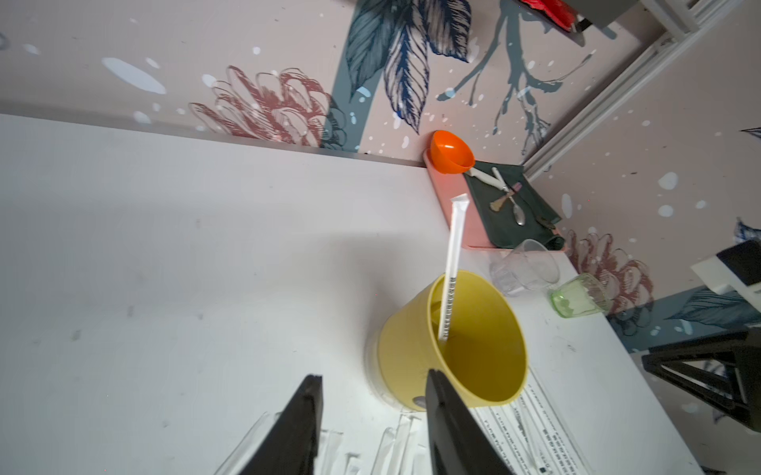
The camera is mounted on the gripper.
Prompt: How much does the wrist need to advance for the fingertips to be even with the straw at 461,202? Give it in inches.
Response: around 6.0 inches

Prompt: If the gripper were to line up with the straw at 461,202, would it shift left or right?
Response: right

